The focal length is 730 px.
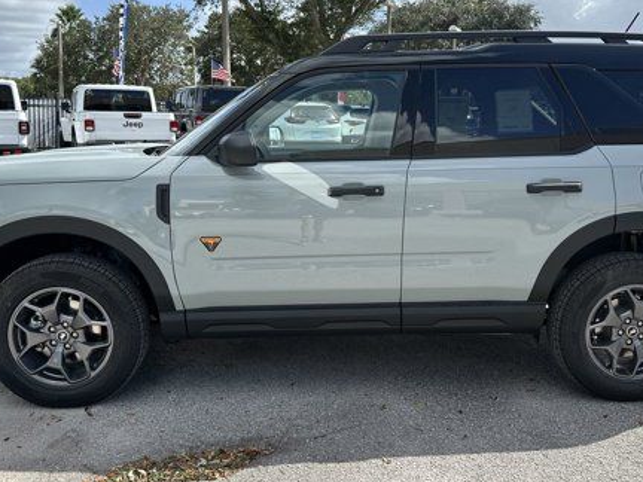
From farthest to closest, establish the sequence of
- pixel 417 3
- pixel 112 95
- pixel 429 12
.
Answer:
1. pixel 429 12
2. pixel 417 3
3. pixel 112 95

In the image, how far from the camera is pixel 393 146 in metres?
3.76

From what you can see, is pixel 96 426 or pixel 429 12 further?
pixel 429 12

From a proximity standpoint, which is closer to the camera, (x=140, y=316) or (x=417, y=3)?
(x=140, y=316)

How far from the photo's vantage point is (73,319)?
385cm

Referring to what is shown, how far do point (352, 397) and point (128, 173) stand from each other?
1.70m

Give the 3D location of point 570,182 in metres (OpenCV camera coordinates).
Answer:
(1.29, -0.30, 3.74)

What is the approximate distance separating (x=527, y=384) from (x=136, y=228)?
2.37m

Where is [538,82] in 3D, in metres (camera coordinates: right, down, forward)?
(1.15, -0.84, 3.83)

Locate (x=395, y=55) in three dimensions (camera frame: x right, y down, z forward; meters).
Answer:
(0.40, -0.99, 3.87)

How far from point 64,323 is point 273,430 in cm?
123

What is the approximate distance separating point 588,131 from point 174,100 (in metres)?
24.8

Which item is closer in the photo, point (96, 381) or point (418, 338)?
point (96, 381)

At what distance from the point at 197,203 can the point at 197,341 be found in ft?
5.17

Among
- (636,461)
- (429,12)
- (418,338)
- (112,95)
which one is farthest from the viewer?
(429,12)

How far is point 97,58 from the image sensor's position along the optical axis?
59.5 metres

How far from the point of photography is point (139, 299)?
3.83 metres

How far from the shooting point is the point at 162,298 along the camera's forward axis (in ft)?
12.5

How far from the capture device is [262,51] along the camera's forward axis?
1491 inches

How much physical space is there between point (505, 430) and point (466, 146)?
1450 millimetres

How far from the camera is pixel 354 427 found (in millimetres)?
3698

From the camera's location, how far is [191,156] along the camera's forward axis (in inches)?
148

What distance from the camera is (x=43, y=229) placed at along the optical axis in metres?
3.75
